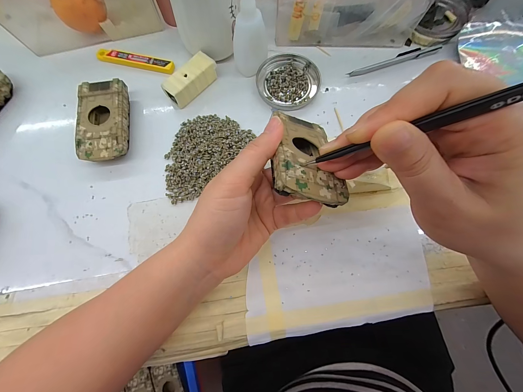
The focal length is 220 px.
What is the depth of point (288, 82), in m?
0.282
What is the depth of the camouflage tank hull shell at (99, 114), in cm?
26.1
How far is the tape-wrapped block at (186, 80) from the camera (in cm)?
27.4
